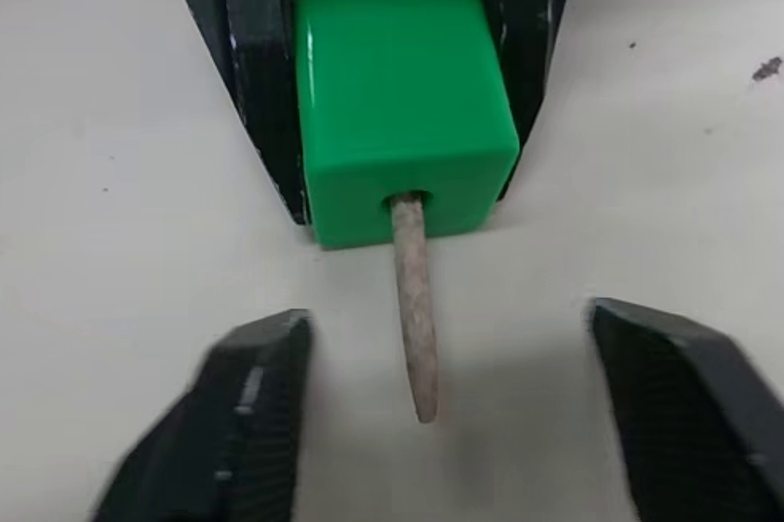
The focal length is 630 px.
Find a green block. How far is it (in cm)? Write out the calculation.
Location: (403, 101)
Edge pixels: (301, 121), (506, 106)
Span in pixels = √((506 − 301)² + (121 − 106)²) = 206 px
True span ≈ 2.8 cm
Distance from the camera = focal length × true span ÷ span in pixels = 630 × 2.8 ÷ 206 = 8.6 cm
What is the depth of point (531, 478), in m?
0.093
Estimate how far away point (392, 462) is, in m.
0.094
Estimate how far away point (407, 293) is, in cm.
9.5
